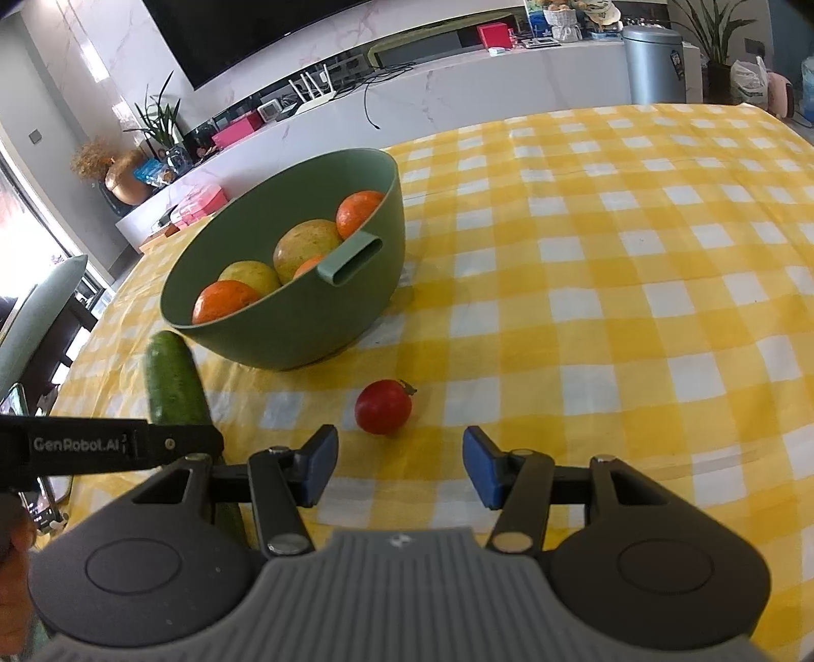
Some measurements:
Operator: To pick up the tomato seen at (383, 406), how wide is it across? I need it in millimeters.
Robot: 30
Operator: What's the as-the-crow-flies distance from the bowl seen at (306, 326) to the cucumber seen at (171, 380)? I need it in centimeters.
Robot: 8.5
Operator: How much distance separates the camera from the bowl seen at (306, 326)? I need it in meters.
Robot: 0.206
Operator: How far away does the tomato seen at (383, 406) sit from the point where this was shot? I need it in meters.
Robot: 0.192
